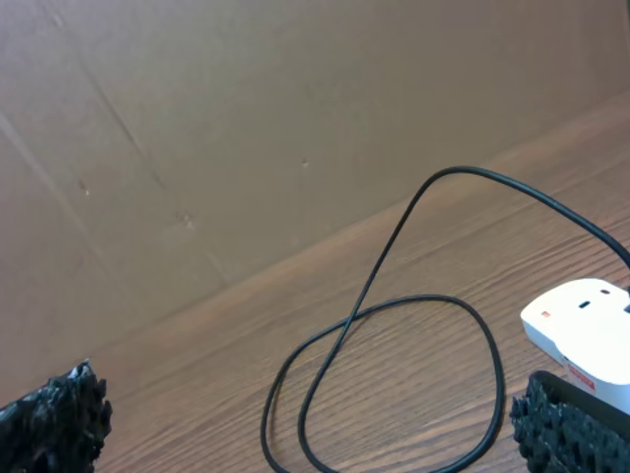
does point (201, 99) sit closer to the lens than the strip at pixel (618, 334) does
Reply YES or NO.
NO

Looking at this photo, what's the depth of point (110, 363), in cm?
62 cm

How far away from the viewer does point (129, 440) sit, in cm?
44 cm

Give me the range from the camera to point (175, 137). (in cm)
58 cm

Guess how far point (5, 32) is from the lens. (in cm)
53 cm

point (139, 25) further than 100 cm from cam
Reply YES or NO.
NO

